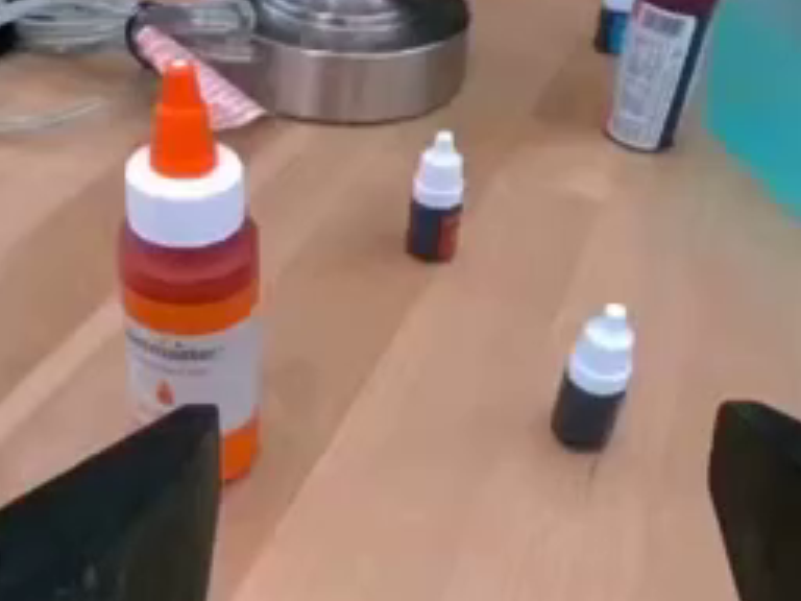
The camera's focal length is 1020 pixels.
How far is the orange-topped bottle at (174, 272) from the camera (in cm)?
24.4
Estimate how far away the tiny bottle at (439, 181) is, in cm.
38.2
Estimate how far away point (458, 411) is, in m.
0.32
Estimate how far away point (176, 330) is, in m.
0.24
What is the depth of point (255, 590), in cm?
26.0
